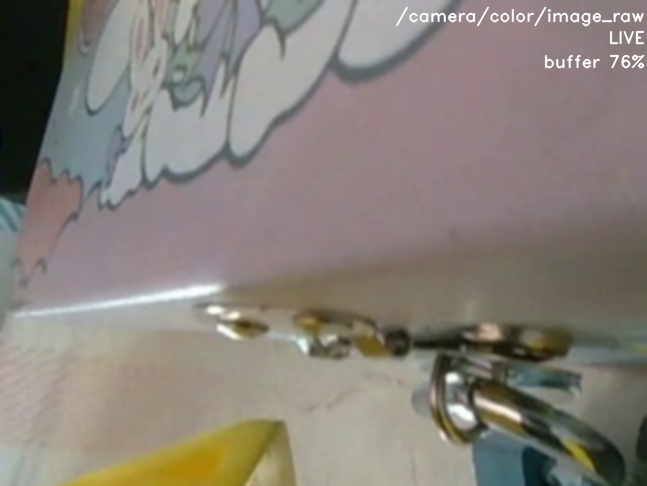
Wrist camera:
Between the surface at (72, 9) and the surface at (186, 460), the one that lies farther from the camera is the surface at (72, 9).
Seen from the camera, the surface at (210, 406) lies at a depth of 0.263 metres.
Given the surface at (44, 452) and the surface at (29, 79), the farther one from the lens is the surface at (44, 452).
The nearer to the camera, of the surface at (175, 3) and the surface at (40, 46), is the surface at (175, 3).
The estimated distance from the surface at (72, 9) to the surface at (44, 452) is 0.261 metres.
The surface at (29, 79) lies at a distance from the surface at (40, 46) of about 0.009 metres.
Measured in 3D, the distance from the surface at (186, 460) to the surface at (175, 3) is 0.047 metres.
